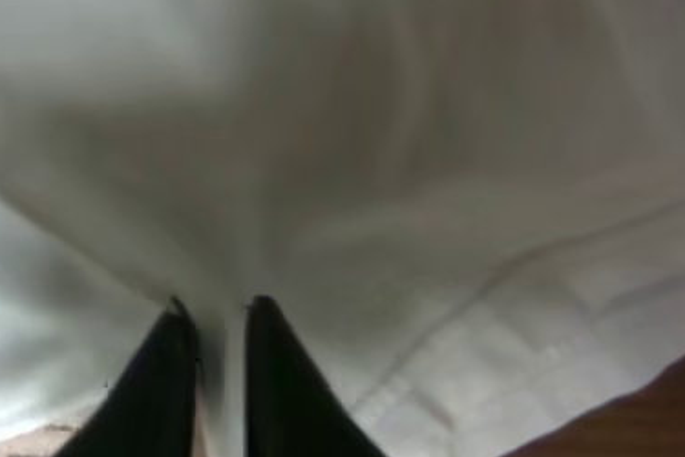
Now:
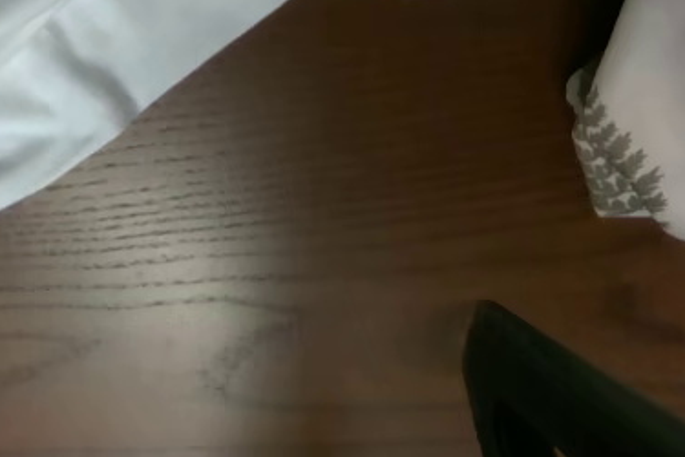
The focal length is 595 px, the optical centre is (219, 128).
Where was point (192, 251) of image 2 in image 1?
out of view
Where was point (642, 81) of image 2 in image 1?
out of view
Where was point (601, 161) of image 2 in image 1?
out of view
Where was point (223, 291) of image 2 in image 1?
out of view
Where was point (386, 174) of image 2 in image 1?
out of view
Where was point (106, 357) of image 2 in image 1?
out of view
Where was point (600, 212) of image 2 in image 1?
out of view
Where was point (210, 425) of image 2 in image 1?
out of view
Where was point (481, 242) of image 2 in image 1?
out of view
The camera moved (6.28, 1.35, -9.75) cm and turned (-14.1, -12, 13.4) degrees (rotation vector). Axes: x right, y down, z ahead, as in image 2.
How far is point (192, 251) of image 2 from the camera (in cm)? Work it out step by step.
Same point in image 1: out of view, so can't triangulate
Depth ≈ 23.5 cm
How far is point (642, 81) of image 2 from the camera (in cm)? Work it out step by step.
Same point in image 1: out of view, so can't triangulate
Depth ≈ 17.2 cm
